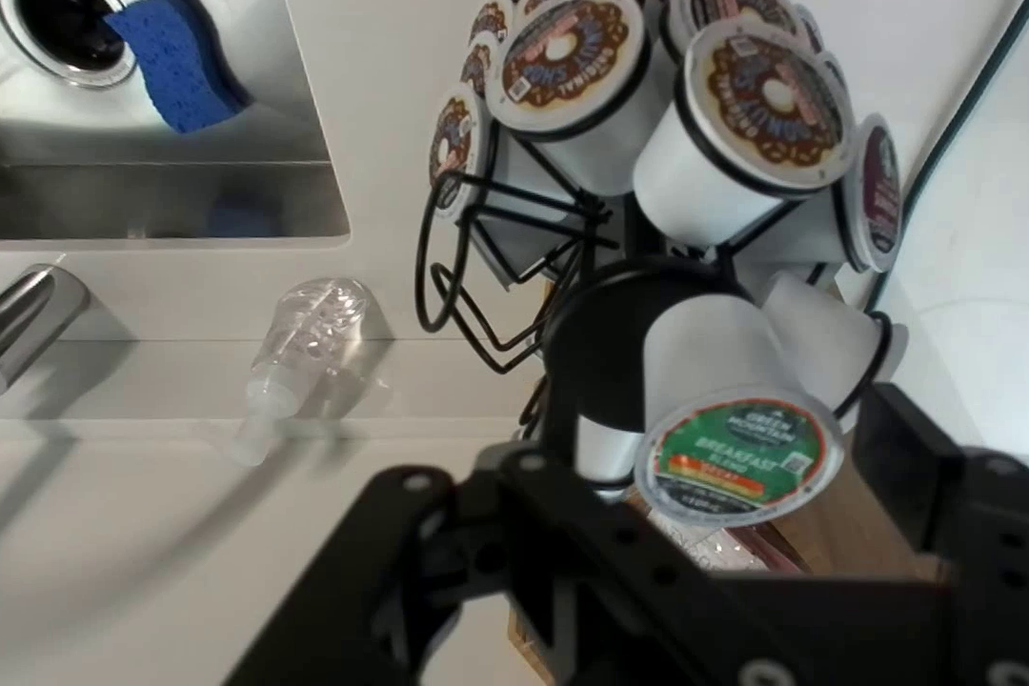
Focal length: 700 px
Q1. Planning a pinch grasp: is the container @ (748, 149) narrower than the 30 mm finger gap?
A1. nope

